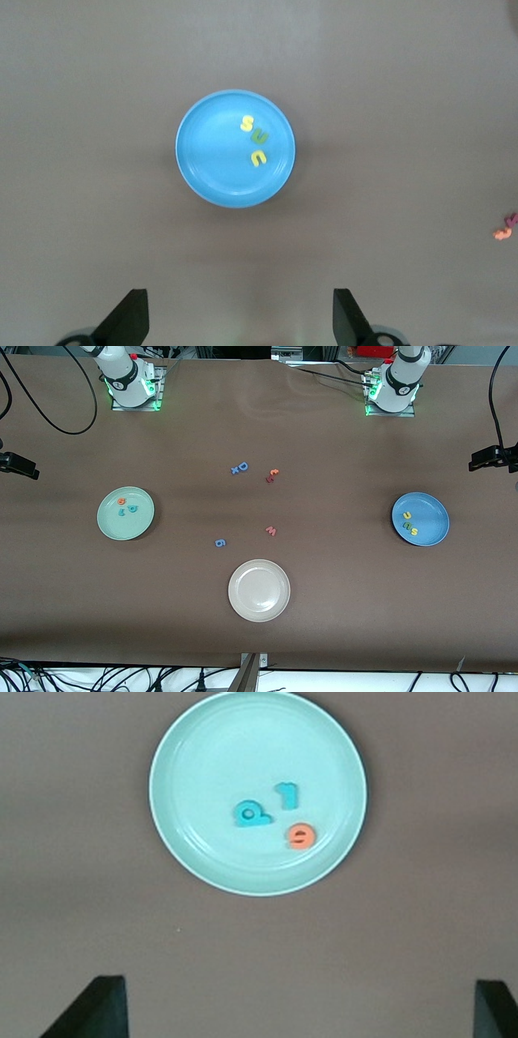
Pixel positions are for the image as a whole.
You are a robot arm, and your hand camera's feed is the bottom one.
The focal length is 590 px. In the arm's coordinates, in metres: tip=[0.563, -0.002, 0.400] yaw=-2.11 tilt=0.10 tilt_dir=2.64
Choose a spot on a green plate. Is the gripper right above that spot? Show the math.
Green plate: at (207, 778)
Where the gripper would land: (327, 750)
Offset right in the picture ≈ -0.113 m
Offset up in the picture ≈ -0.025 m
Picture right, in the arm's axes = (cos(yaw), sin(yaw)) = (cos(-2.11), sin(-2.11)) = (-0.513, -0.858)
Picture up, in the arm's axes = (-sin(yaw), cos(yaw)) = (0.858, -0.513)
Move = offset right × picture right + offset up × picture up = -0.113 × (-0.513, -0.858) + (-0.025) × (0.858, -0.513) = (0.037, 0.110) m
Goal = tip + move = (0.563, -0.002) + (0.037, 0.110) = (0.600, 0.108) m
Length of the move = √(0.037² + 0.110²) = 0.116 m
Lined up (within 0.02 m)? 0.116 ≥ 0.02, so no
